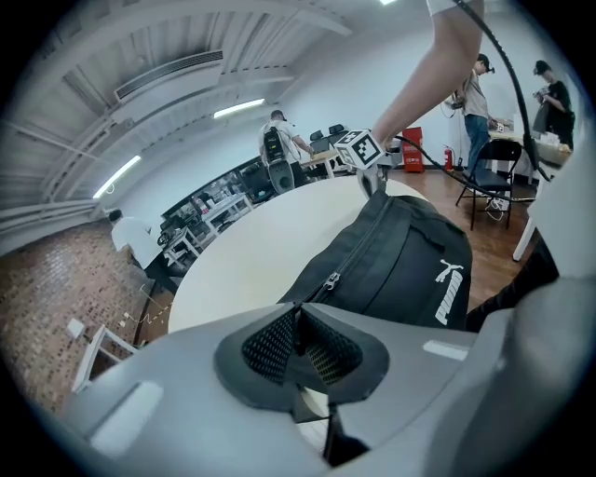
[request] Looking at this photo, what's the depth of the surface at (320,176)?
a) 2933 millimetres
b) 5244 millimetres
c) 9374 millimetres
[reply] a)
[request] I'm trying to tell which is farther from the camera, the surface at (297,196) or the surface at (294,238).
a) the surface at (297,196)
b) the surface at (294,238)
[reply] a)
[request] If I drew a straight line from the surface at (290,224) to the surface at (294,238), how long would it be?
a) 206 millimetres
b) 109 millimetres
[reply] b)
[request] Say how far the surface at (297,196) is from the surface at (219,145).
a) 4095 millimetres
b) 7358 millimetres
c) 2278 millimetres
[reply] a)
